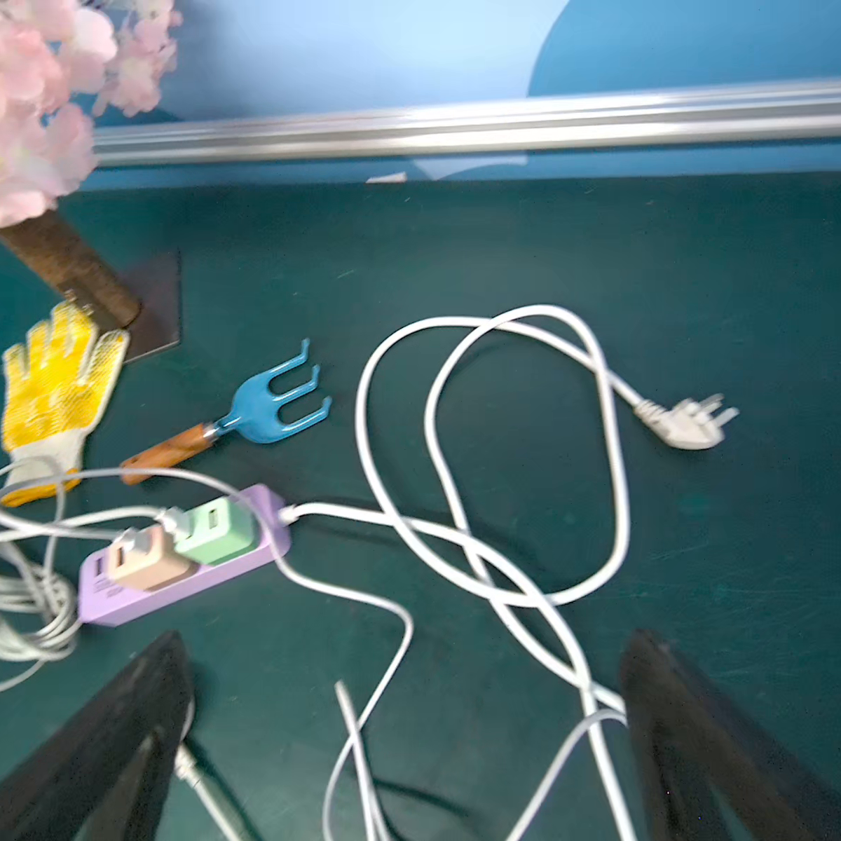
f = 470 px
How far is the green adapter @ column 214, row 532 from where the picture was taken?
~32.4cm.
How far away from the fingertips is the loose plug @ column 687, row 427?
~32.4cm.
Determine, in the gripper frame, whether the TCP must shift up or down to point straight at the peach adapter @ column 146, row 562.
Down.
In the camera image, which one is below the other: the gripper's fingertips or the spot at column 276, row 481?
The gripper's fingertips.
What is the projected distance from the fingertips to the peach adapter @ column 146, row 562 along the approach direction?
~17.6cm.
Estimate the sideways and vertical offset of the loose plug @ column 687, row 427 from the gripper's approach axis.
20.8cm right, then 8.5cm down.
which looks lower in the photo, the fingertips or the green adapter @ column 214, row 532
The fingertips.
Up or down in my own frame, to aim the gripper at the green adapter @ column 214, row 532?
Down.
